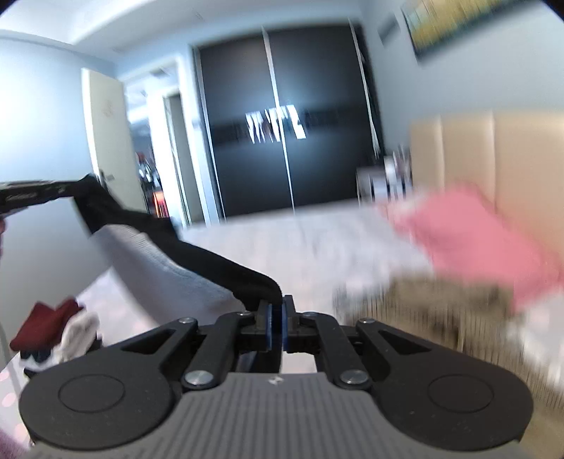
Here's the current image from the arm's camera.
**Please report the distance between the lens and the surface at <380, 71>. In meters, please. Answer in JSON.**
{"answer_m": 1.98}

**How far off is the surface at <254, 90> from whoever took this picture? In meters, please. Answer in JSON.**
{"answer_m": 2.33}

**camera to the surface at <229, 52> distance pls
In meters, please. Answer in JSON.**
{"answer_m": 2.20}

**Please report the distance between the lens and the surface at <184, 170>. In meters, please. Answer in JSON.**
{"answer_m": 3.87}

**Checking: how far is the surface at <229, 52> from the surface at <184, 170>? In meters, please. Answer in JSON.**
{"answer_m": 2.11}

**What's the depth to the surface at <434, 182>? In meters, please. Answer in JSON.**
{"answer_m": 1.37}

